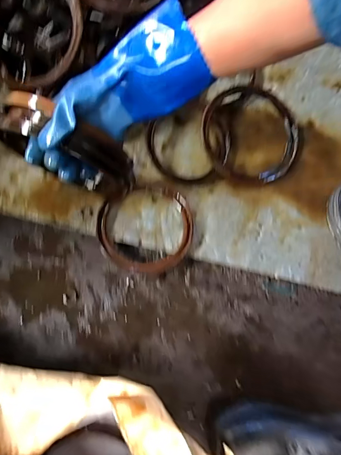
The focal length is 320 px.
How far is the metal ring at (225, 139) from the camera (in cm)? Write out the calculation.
Opposite edges: (251, 84), (251, 185)
True span ~ 18.9 cm
Span in the image = 185 - 84 = 101 px
Depth = focal length * true span / span in the image = 320 * 18.9 / 101 = 59.9 cm
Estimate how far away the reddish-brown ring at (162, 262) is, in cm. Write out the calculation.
Opposite edges: (96, 228), (194, 228)
True span ~ 17.0 cm
Span in the image = 194 - 96 = 98 px
Depth = focal length * true span / span in the image = 320 * 17.0 / 98 = 55.5 cm
